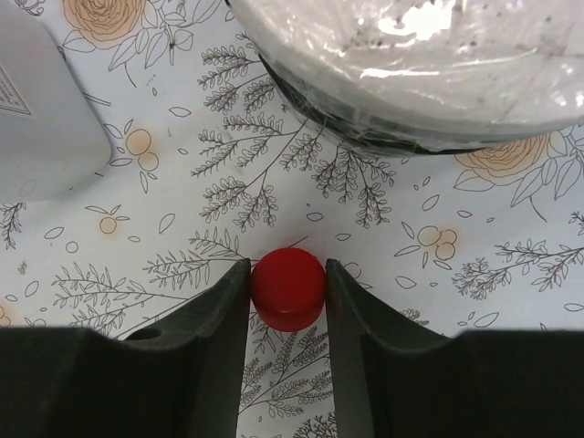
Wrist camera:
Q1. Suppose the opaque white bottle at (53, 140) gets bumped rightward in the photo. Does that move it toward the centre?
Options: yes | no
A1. yes

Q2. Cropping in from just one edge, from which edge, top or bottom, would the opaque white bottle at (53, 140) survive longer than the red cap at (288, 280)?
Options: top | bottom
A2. bottom

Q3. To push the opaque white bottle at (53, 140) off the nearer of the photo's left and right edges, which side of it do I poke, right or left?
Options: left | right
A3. right

